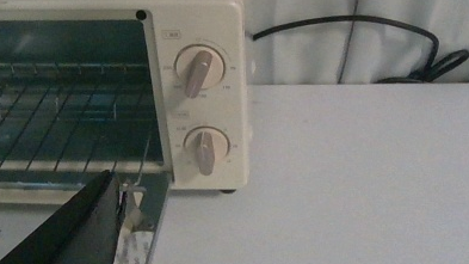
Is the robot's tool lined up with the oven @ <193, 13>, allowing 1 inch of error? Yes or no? no
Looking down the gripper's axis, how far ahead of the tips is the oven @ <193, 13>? 225 millimeters more.
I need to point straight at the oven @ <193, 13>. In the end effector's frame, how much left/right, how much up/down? Go 50 millimeters to the left and 62 millimeters down.
